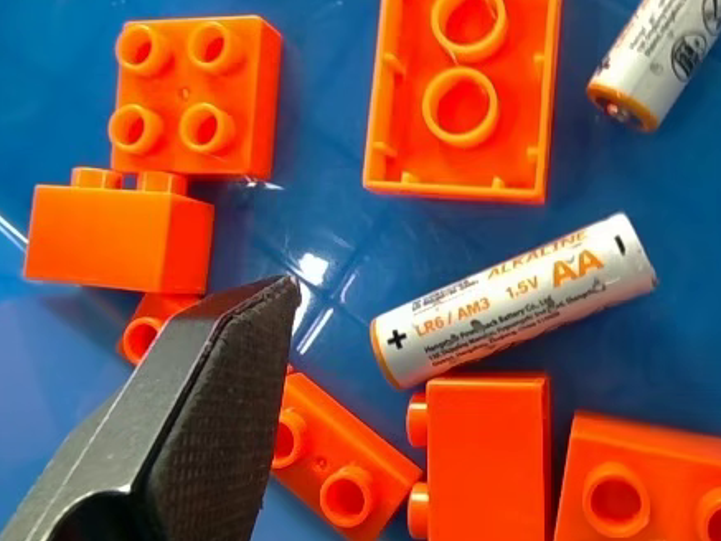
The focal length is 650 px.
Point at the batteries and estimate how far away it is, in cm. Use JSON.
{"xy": [510, 297], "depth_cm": 11.4}
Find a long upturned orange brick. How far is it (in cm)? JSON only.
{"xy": [464, 27], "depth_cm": 11.9}
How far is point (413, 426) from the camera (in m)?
0.119
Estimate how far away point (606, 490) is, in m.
0.103
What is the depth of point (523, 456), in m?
0.110
